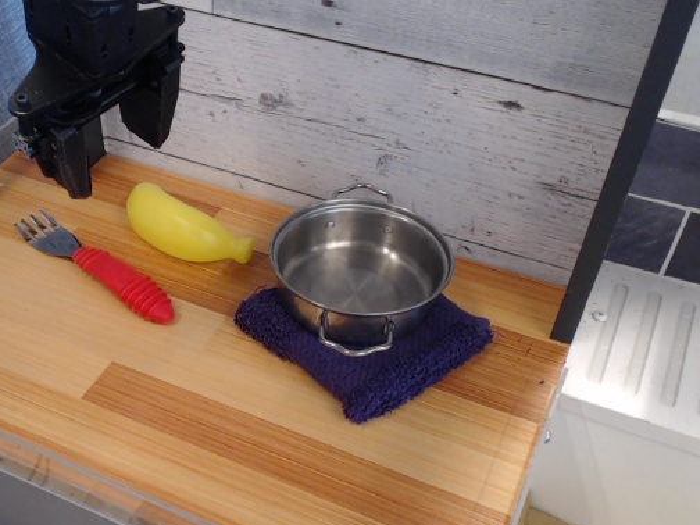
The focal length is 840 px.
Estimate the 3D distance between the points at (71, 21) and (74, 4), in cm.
1.0
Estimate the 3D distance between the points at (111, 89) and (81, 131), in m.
0.031
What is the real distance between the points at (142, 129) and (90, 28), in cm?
9.8
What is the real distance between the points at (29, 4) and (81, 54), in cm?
3.2
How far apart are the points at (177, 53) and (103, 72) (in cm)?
6.0
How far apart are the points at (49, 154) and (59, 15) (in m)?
0.061
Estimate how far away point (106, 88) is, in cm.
39.5
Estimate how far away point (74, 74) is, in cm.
37.2
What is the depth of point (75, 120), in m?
0.386
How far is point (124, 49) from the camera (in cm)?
37.1
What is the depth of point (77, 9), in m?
0.345
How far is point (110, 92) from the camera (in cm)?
39.4
